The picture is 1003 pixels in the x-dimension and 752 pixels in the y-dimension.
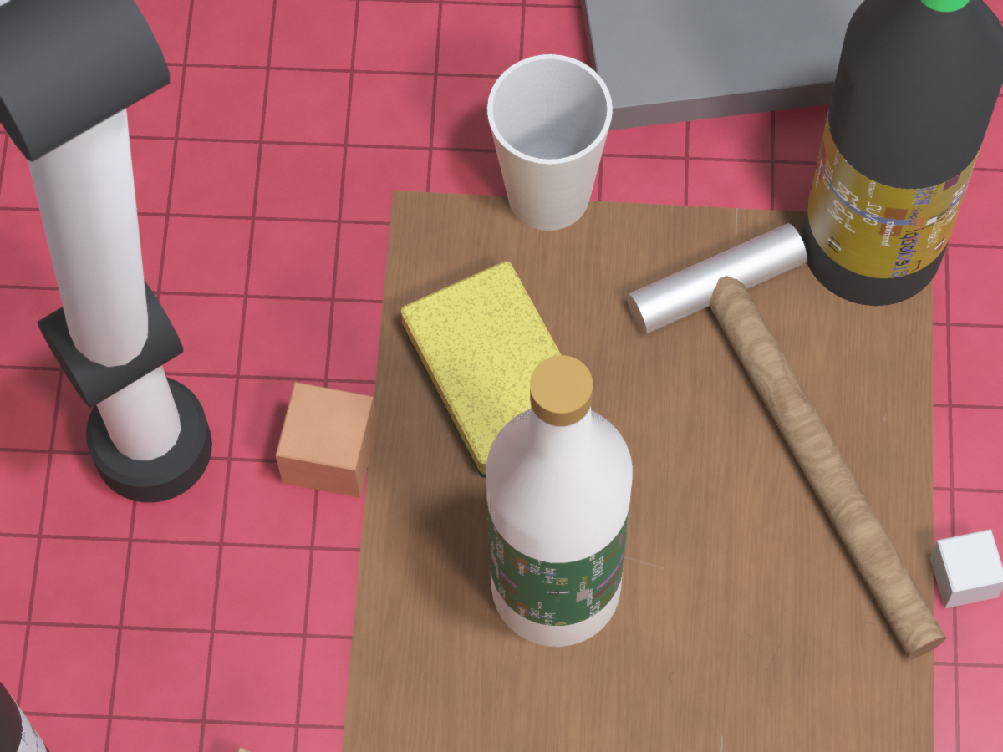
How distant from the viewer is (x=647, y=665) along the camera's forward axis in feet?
4.736

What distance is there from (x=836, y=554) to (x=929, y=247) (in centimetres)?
18.9

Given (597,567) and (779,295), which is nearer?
(597,567)

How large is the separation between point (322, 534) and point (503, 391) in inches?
5.39

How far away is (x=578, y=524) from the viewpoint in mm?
1271

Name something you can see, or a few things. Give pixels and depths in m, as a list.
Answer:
- block (327,439): 1.450 m
- bottle (557,510): 1.263 m

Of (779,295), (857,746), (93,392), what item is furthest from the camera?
(779,295)

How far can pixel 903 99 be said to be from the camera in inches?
51.67

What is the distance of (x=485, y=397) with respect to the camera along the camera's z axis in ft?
4.863

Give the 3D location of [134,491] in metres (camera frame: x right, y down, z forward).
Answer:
(-0.216, 0.068, 1.468)

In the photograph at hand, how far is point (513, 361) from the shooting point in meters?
1.491

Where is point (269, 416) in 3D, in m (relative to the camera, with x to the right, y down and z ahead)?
(-0.140, 0.024, 1.509)

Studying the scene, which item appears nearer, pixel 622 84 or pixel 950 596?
pixel 950 596

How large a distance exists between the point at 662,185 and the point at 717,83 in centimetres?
7.3

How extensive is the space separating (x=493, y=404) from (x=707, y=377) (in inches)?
5.32

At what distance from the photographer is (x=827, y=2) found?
1.583m

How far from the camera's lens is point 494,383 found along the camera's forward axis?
1.486m

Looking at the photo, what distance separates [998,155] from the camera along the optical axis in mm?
1572
